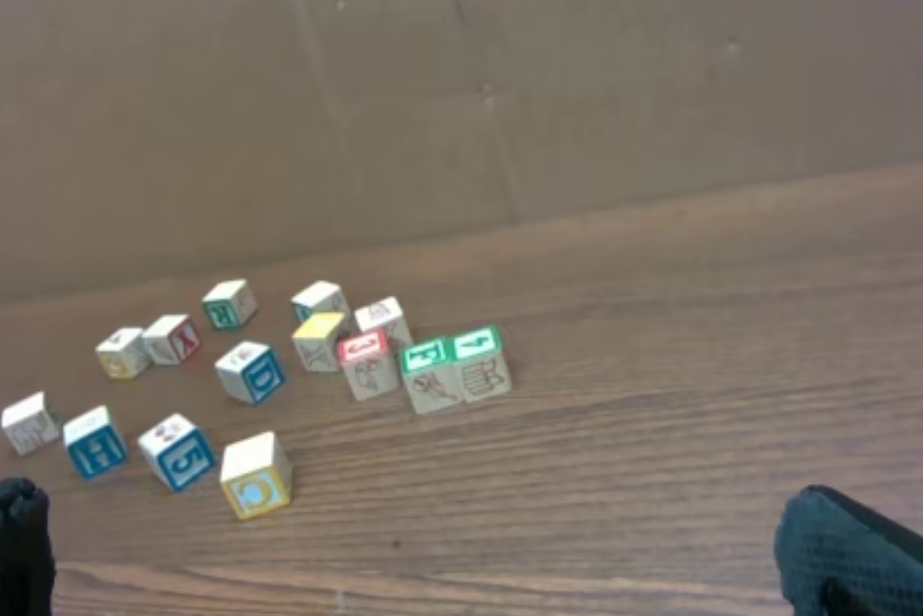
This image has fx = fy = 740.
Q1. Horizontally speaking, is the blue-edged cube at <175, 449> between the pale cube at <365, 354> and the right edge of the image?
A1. No

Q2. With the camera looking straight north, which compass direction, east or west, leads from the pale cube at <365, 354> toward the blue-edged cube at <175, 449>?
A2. West

